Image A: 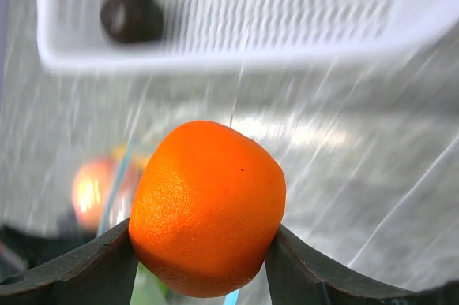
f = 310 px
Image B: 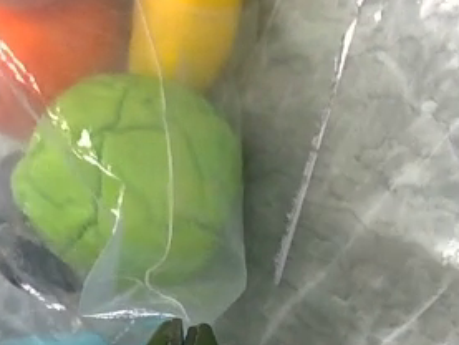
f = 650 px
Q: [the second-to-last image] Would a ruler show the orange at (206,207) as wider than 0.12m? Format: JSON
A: {"value": false}
